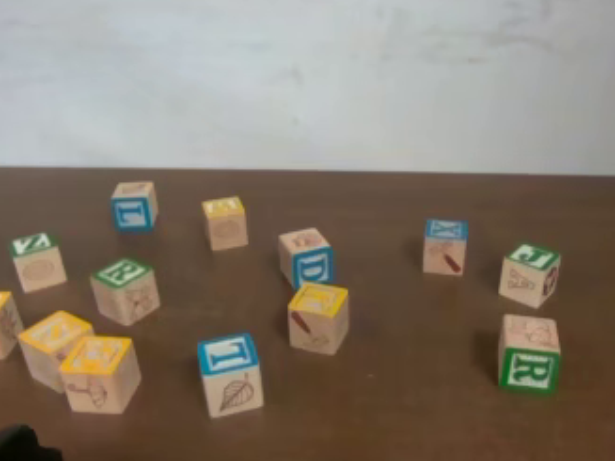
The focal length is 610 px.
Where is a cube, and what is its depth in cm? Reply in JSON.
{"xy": [228, 362], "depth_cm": 32.7}
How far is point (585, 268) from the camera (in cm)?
46.4
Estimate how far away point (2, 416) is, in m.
0.335
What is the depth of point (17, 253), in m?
0.436
